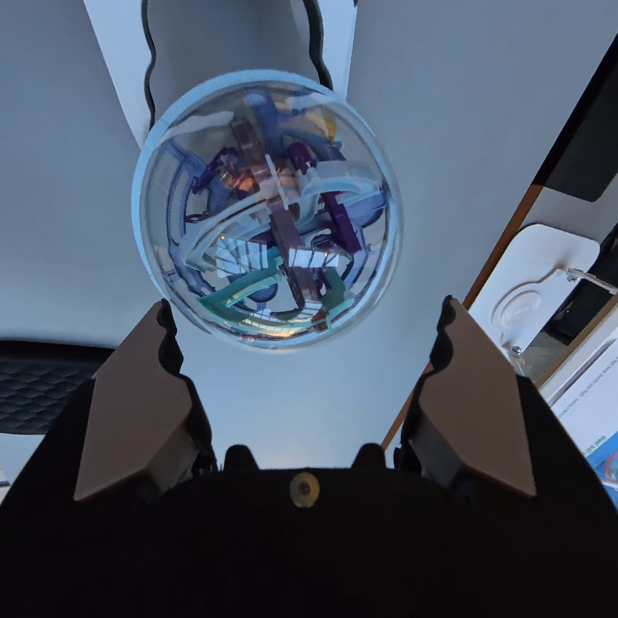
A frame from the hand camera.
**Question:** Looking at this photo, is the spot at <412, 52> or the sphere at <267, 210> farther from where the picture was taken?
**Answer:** The farther one is the spot at <412, 52>.

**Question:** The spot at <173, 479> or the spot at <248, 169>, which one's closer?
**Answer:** The spot at <173, 479> is nearer the lens.

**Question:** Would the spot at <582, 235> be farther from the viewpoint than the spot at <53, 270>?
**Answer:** Yes.

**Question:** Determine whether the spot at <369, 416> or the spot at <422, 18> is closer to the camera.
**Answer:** Going with the spot at <422, 18>.

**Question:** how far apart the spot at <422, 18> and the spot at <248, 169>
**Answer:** approx 21.7 centimetres

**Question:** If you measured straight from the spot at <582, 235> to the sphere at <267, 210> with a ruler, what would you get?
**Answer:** I get 45.7 centimetres.

